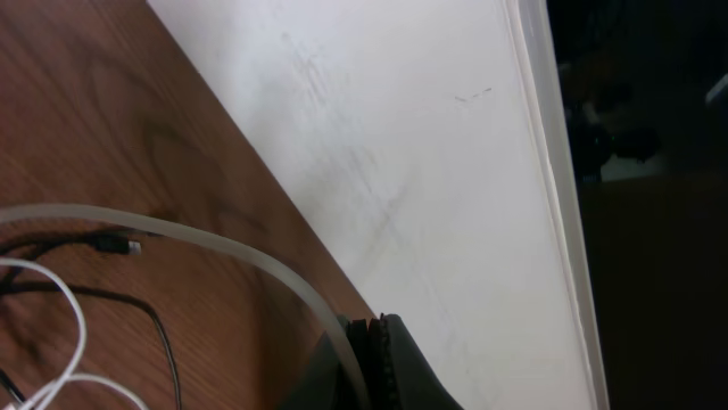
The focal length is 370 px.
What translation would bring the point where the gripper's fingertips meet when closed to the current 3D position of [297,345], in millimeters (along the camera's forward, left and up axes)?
(456, 103, -176)

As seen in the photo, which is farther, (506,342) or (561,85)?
(506,342)

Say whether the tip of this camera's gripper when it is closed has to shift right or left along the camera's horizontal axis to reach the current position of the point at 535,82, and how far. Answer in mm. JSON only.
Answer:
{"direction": "right", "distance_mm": 157}

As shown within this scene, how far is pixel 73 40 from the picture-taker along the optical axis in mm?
342

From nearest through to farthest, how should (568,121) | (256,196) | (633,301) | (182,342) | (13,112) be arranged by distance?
(13,112)
(182,342)
(568,121)
(256,196)
(633,301)

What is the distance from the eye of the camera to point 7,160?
29.5cm

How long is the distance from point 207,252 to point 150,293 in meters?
0.077

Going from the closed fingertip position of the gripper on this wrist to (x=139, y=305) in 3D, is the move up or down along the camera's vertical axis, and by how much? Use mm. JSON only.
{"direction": "down", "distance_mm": 67}

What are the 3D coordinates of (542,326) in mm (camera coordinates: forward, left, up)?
(590, -281, -194)

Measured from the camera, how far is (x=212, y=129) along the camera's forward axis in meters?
0.462

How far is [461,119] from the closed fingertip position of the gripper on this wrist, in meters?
0.328

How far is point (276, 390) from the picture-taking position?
509mm

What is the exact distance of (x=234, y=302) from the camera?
18.31 inches

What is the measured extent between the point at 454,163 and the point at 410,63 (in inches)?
4.94

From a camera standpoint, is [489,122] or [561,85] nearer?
[489,122]

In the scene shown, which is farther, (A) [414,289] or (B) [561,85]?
(A) [414,289]

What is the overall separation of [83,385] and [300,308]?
0.284m

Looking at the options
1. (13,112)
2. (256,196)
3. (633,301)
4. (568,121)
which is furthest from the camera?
(633,301)

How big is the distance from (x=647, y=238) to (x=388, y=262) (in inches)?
14.63

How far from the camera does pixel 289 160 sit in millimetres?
509

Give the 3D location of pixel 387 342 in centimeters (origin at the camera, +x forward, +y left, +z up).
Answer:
(7.7, -0.4, -2.9)

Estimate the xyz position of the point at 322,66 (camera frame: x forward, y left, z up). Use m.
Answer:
(0.392, 0.047, 0.147)

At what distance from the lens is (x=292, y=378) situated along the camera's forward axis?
1.759 ft

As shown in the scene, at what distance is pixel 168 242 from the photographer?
1.319ft

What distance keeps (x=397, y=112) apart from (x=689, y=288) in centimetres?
52.5

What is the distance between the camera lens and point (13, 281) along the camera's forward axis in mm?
291

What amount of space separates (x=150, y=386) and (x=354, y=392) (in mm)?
397
